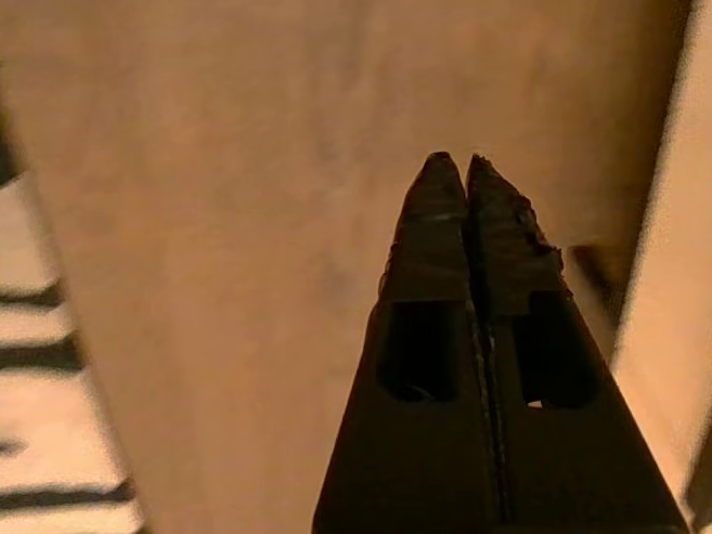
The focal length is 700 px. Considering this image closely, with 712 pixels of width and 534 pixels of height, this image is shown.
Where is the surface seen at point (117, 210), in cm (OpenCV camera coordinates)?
(-18.2, -4.4, 54.5)

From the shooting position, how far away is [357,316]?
62.8cm

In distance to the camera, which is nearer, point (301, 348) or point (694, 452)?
point (694, 452)

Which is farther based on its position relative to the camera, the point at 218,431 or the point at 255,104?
the point at 218,431

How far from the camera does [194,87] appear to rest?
1.624 ft

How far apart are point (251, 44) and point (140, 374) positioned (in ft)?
1.049

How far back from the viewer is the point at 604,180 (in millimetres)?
565

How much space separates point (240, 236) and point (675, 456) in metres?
0.357

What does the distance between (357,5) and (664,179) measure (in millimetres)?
234

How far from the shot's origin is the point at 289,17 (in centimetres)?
47.1

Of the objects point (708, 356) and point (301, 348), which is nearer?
point (708, 356)

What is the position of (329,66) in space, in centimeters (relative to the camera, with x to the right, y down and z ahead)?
(-1.9, -14.3, 49.3)

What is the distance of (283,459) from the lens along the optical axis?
0.730m

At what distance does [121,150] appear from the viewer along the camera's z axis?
51.7 centimetres

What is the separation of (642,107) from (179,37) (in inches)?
13.76

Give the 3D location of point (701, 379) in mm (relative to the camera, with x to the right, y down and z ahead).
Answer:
(205, 67, 408)

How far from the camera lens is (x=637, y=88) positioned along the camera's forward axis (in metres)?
0.518

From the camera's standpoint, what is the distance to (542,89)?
51.3cm

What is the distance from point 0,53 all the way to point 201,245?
0.196 metres

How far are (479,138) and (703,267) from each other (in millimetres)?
202

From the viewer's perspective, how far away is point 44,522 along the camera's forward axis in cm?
73.9
